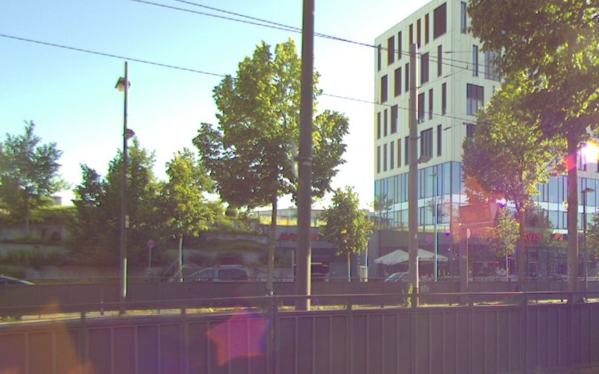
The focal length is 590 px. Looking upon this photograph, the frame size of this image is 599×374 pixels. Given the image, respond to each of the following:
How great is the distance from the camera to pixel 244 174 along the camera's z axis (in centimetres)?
1664

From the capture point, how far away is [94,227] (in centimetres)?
3935

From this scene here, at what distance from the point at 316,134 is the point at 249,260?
31728 mm

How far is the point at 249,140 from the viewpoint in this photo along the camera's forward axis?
634 inches

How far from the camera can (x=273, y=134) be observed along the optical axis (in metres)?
16.2

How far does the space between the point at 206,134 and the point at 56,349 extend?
12570 mm

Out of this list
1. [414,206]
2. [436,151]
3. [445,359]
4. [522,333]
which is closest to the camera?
[445,359]

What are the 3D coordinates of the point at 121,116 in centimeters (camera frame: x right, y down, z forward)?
(-459, -172, 1679)

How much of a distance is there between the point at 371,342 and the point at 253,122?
451 inches

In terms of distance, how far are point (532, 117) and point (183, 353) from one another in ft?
17.9

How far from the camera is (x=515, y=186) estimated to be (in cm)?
2078

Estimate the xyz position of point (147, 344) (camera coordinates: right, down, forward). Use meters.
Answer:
(-1.13, 1.15, 4.61)

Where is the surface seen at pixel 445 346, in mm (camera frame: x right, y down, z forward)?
(1461, 1522, 5691)

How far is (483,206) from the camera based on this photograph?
19632 mm

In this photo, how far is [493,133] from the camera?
67.5 feet

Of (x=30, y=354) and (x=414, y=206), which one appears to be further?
(x=414, y=206)

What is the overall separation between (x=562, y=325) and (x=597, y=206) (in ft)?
127

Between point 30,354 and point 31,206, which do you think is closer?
point 30,354

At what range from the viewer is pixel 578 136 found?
279 inches

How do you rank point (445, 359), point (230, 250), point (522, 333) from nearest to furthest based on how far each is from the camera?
point (445, 359), point (522, 333), point (230, 250)

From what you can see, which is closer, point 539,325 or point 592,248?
point 539,325

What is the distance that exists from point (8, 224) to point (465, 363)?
143 ft

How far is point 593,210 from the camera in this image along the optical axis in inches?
1594
